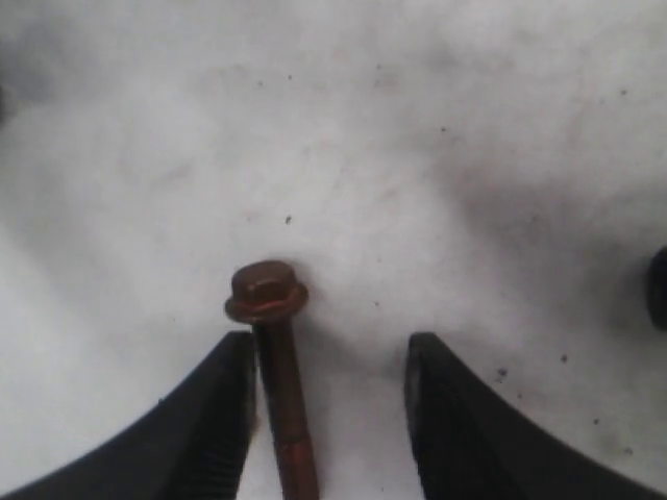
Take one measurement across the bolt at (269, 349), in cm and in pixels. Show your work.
Actual span ≈ 5.3 cm
Edges: (264, 260), (275, 454)
Span in pixels = √((275 − 264)² + (454 − 260)²) = 194 px
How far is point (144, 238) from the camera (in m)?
0.14
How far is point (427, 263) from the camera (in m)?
0.13
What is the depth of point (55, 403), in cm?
16.3
